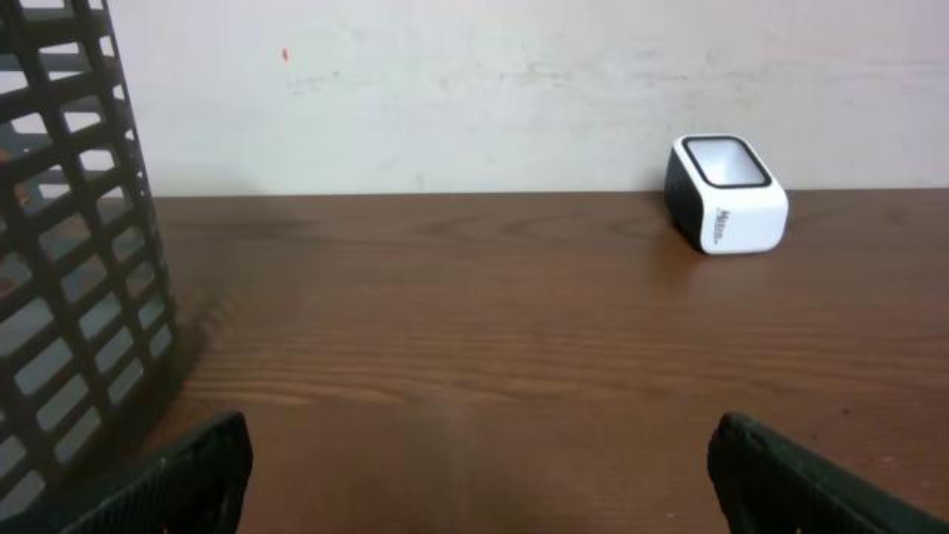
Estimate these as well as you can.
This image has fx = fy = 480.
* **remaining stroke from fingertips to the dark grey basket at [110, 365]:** 15.7 centimetres
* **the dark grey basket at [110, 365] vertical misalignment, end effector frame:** down: 10.5 centimetres
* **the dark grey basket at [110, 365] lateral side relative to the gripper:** left
